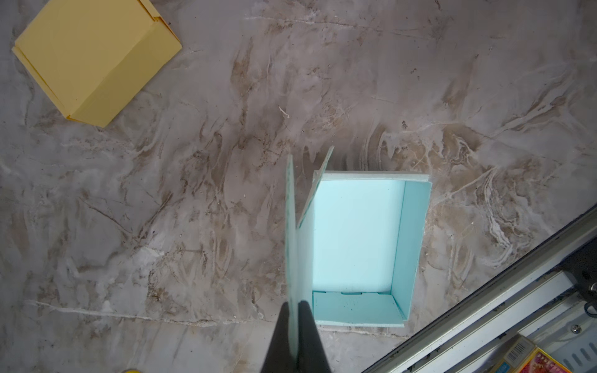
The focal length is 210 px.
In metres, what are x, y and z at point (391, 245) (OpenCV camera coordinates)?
(0.116, 0.055, 0.252)

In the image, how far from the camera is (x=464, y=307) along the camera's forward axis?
25.8 centimetres

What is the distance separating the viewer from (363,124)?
254 mm

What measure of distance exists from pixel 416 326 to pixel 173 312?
1.067ft

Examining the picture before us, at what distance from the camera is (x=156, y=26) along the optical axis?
0.23m

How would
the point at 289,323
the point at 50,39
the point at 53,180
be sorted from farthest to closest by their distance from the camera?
the point at 53,180 > the point at 50,39 > the point at 289,323

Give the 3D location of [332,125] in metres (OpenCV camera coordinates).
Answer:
(0.047, -0.081, 0.257)

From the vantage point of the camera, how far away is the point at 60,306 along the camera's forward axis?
309 millimetres

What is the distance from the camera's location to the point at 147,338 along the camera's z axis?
11.80 inches

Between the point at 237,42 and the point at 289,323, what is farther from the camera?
the point at 237,42

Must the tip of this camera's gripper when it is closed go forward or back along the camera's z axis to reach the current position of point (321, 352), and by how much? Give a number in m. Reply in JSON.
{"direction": "back", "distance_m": 0.026}

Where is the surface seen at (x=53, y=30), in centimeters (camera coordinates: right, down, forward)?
(-26.8, -17.2, 23.4)

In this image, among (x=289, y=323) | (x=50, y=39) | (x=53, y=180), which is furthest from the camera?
(x=53, y=180)

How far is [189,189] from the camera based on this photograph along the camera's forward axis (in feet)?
0.92

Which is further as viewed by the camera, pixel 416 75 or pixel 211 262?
pixel 211 262

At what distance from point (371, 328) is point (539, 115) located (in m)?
0.30

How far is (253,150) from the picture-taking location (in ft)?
0.88

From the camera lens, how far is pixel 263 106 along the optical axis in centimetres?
26.3

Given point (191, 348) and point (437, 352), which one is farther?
point (191, 348)

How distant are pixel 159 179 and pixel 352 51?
0.29 metres

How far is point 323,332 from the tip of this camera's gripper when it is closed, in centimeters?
21.9

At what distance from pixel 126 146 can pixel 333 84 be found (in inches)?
11.15

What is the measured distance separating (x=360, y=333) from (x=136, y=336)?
315 mm

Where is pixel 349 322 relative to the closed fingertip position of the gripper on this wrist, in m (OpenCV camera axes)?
(0.063, 0.082, 0.142)

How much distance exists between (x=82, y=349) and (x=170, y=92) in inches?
14.71

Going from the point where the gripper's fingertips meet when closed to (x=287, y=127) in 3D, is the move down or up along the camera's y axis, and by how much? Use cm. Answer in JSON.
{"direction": "up", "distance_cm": 13.0}

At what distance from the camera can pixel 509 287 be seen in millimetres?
251
